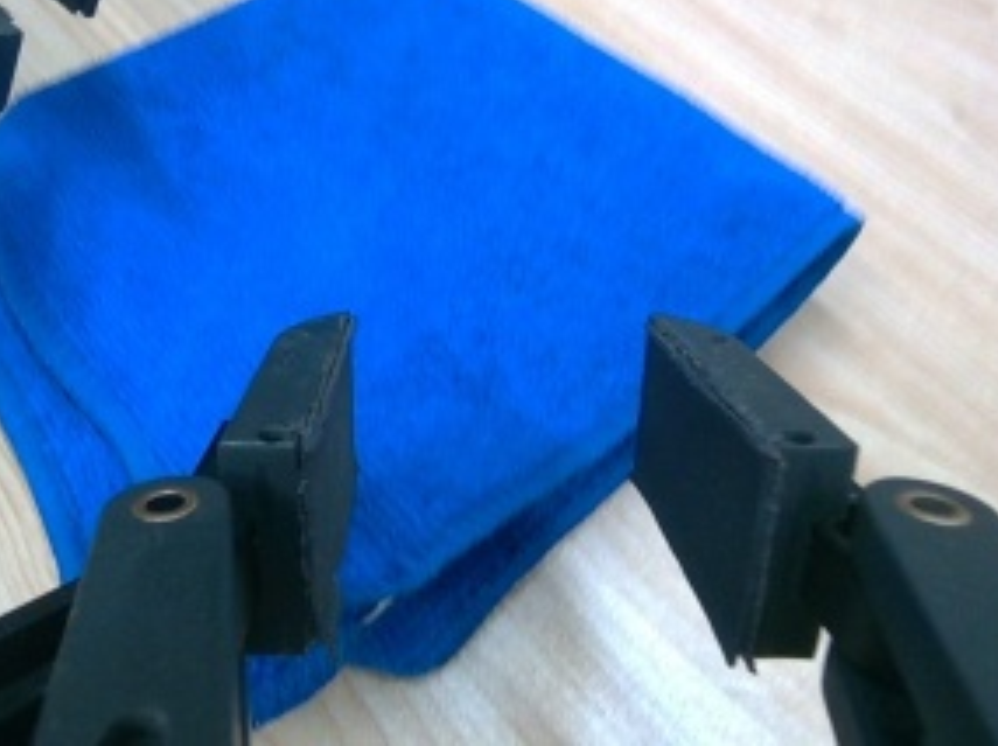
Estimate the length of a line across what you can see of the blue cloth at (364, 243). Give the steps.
Actual size: about 15.5 cm
Edge pixels: (56, 552), (573, 35)
Size in the image = sqrt((573 - 56)^2 + (552 - 35)^2) = 731 px
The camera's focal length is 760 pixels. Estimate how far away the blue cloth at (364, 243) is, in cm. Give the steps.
Distance from the camera = focal length * actual size / size in the image = 760 * 15.5 / 731 = 16.1 cm
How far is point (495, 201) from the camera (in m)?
0.16
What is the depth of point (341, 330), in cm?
9.7
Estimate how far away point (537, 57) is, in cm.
18.0
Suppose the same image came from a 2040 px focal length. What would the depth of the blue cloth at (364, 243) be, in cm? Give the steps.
Distance from the camera = focal length * actual size / size in the image = 2040 * 15.5 / 731 = 43.3 cm
